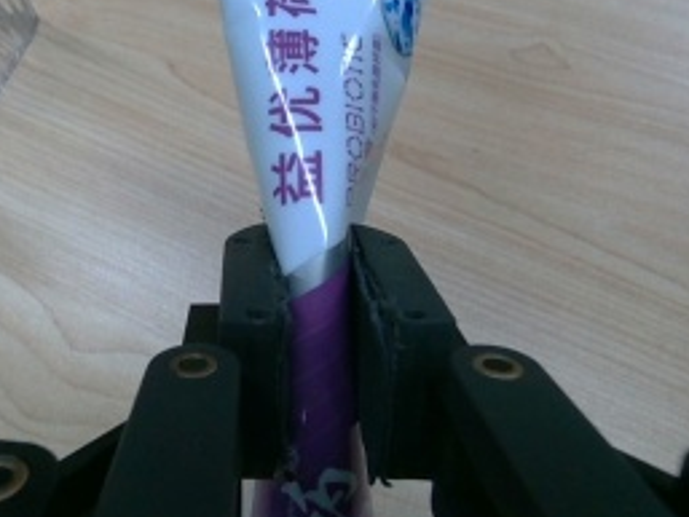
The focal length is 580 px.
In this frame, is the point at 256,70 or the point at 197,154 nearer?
the point at 256,70

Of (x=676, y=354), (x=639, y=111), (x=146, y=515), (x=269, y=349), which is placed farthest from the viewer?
(x=639, y=111)

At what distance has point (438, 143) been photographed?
0.214 m

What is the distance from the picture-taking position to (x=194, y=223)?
0.196m

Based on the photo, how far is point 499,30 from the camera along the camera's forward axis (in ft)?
0.757

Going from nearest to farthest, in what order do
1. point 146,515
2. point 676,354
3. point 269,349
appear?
point 146,515
point 269,349
point 676,354

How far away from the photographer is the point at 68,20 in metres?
0.217

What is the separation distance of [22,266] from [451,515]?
0.167m

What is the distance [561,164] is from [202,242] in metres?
0.128

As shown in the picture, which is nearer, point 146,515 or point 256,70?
point 146,515

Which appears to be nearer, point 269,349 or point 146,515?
point 146,515

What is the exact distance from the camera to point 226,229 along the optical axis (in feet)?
0.645

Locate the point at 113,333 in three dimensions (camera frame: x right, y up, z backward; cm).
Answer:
(-7.5, -2.5, -18.2)

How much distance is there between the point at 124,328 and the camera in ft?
0.600

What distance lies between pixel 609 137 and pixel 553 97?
24 mm

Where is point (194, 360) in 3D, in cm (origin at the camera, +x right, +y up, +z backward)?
(-1.9, -1.3, -7.3)

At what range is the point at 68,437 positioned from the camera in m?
0.171

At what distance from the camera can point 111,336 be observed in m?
0.182

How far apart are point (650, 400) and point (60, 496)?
18.2 centimetres

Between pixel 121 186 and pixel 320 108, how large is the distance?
134mm

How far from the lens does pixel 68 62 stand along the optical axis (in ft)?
0.692

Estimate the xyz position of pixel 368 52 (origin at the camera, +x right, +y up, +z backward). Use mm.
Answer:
(3, 31, -88)

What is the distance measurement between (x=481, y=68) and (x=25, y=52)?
177mm
